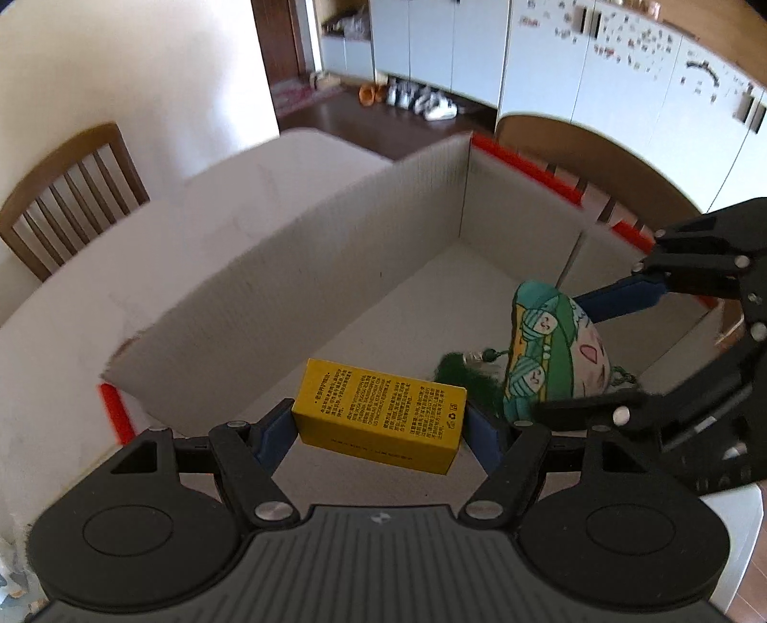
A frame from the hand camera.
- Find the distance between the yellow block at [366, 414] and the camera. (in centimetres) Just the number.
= 13.0
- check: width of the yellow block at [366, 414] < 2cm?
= No.
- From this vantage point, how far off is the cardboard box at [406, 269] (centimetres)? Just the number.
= 27.7
